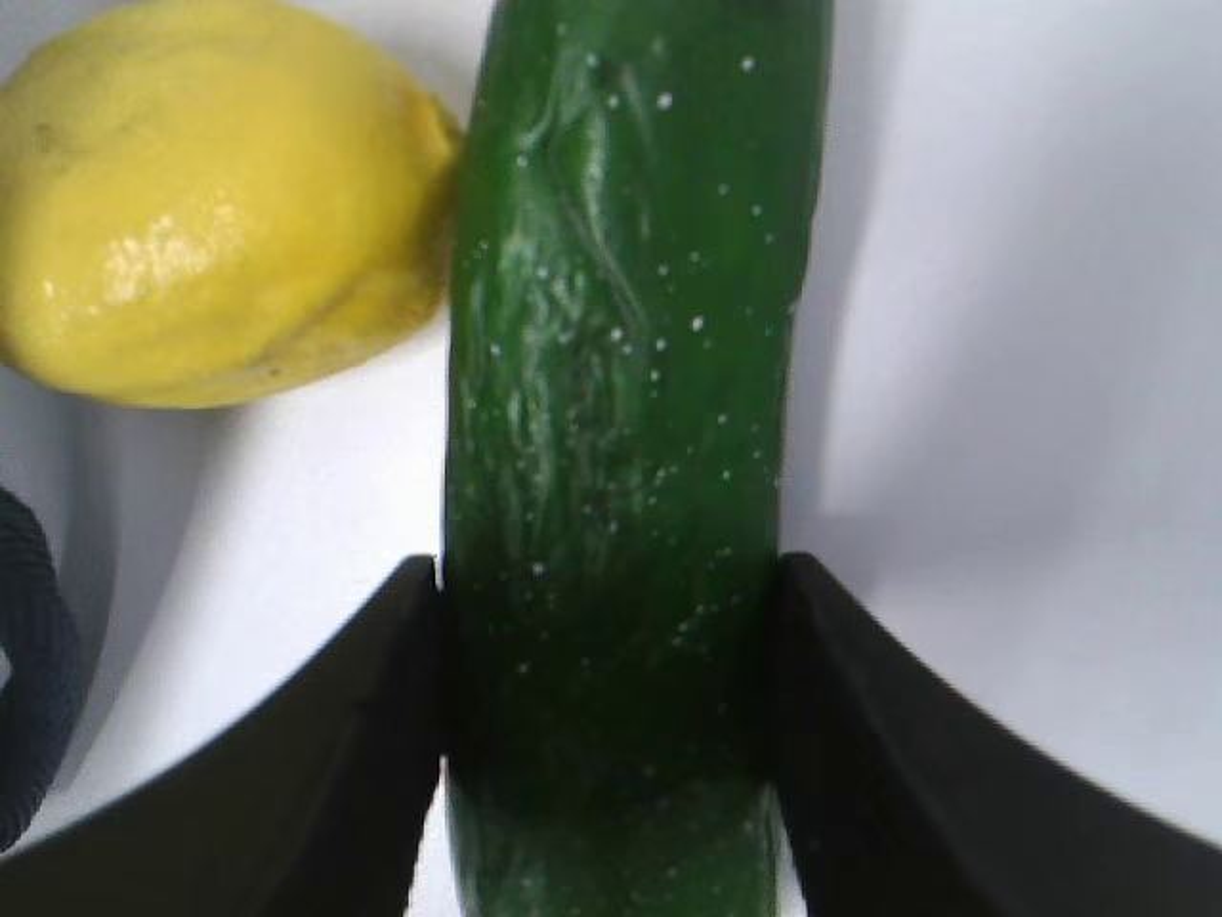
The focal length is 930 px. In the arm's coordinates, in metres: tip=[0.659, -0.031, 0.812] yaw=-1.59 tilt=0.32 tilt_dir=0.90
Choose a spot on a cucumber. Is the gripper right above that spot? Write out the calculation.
Cucumber: at (621, 383)
Going straight down, the gripper lands at: (606, 620)
Error right in the image ≈ 0.005 m
Error up in the image ≈ 0.034 m
Image right, in the arm's axes = (cos(yaw), sin(yaw)) = (cos(-1.59), sin(-1.59)) = (-0.019, -1.000)
Image up, in the arm's axes = (-sin(yaw), cos(yaw)) = (1.000, -0.019)
Move = error right · image right + error up · image up = 0.005 · (-0.019, -1.000) + 0.034 · (1.000, -0.019) = (0.034, -0.006) m
New position = tip + move = (0.659, -0.031) + (0.034, -0.006) = (0.693, -0.037) m
Distance to move = √(0.034² + (-0.006)²) = 0.035 m
Lined up (within 0.02 m)? 0.035 ≥ 0.02, so no
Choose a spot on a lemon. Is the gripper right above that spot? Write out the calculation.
Lemon: at (212, 201)
Going straight down, the gripper lands at: (606, 620)
Error right in the image ≈ -0.045 m
Error up in the image ≈ 0.052 m
Image right, in the arm's axes = (cos(yaw), sin(yaw)) = (cos(-1.59), sin(-1.59)) = (-0.019, -1.000)
Image up, in the arm's axes = (-sin(yaw), cos(yaw)) = (1.000, -0.019)
Move = error right · image right + error up · image up = -0.045 · (-0.019, -1.000) + 0.052 · (1.000, -0.019) = (0.053, 0.044) m
New position = tip + move = (0.659, -0.031) + (0.053, 0.044) = (0.712, 0.013) m
Distance to move = √(0.053² + 0.044²) = 0.069 m
Lined up (within 0.02 m)? 0.069 ≥ 0.02, so no
